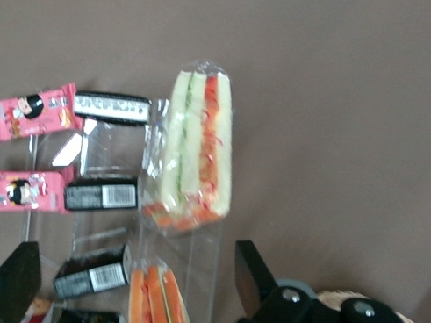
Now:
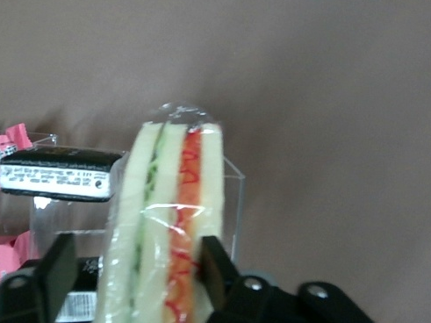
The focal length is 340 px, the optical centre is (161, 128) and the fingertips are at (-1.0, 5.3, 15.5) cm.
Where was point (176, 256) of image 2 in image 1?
[207, 135]
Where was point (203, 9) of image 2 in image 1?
[205, 10]
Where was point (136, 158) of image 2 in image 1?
[178, 88]
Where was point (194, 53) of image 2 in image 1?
[198, 41]
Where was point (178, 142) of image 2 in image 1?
[203, 82]
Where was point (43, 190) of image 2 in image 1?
[103, 115]
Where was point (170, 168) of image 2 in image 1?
[199, 95]
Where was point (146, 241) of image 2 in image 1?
[188, 126]
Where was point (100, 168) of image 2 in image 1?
[142, 100]
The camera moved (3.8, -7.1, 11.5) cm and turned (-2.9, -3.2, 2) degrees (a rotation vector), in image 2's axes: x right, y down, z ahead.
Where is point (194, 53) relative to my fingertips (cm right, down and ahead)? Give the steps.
In image 1: (198, 41)
Lens distortion: small
Corrected for the turn = (198, 41) rotated by (2.9, 3.2, -2) degrees = (215, 20)
Disparity in y = 20 - 53 = -33 px
Pixels from centre = 20 - 128 = -108 px
Depth = (focal length * move down - pixels from centre * move ahead) / disparity = (340 * (-7.1) - (-108) * 11.5) / (-33) = (-2414 - (-1242)) / (-33) = -1172 / (-33) = 35.5 cm
Right of the camera = (x - centre x) * depth / focal length = (194 - 161) * 35.5 / 340 = 3.4 cm
Down from the camera = (y - centre y) * depth / focal length = (53 - 128) * 35.5 / 340 = -7.8 cm
Offset = (right, down, depth) - fingertips = (3.4, -7.8, 35.5) - (-1.0, 5.3, 15.5) = (4.4, -13.1, 20.0) cm
Between the fingers? no
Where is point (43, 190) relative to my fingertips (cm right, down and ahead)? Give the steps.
In image 1: (103, 115)
Lens distortion: small
Corrected for the turn = (103, 115) rotated by (2.9, 3.2, -2) degrees = (122, 100)
Disparity in y = 100 - 190 = -90 px
Pixels from centre = 100 - 128 = -28 px
Depth = (focal length * move down - pixels from centre * move ahead) / disparity = (340 * (-7.1) - (-28) * 11.5) / (-90) = (-2414 - (-322)) / (-90) = -2092 / (-90) = 23.2 cm
Right of the camera = (x - centre x) * depth / focal length = (43 - 161) * 23.2 / 340 = -8.1 cm
Down from the camera = (y - centre y) * depth / focal length = (190 - 128) * 23.2 / 340 = 4.2 cm
Offset = (right, down, depth) - fingertips = (-8.1, 4.2, 23.2) - (-1.0, 5.3, 15.5) = (-7.1, -1.1, 7.7) cm
Between the fingers? no
